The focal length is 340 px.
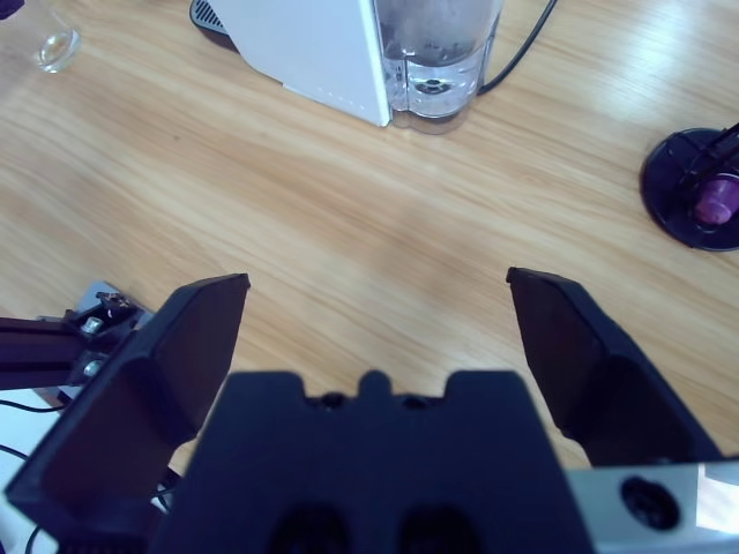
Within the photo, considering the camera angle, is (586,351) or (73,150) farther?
(73,150)

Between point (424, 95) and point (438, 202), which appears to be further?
point (438, 202)

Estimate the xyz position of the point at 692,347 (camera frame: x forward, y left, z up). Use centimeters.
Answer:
(27.0, -25.1, -4.4)

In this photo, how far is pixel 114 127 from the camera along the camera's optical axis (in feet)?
1.265

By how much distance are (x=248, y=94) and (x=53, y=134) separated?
253mm

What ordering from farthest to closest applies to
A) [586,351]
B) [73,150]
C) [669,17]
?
[73,150] → [669,17] → [586,351]

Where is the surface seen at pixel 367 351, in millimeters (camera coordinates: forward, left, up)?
(305, 9, -52)

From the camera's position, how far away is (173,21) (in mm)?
400

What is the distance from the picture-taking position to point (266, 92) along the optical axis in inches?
14.35

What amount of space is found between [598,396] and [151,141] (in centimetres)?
46.3

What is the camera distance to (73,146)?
15.35 inches

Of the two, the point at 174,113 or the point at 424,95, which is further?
the point at 174,113

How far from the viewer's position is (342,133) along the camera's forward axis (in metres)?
0.344

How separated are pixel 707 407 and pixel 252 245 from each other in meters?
0.412

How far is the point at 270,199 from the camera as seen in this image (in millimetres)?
343

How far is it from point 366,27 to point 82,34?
1.462ft

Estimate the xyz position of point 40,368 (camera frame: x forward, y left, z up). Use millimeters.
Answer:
(264, 267, -60)

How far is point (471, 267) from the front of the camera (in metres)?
0.305

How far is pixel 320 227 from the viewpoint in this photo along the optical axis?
0.331 m

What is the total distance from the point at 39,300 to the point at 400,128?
16.67 inches

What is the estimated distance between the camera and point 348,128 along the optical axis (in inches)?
13.55

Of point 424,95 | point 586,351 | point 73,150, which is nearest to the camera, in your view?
point 586,351

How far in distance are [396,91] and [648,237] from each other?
246 millimetres
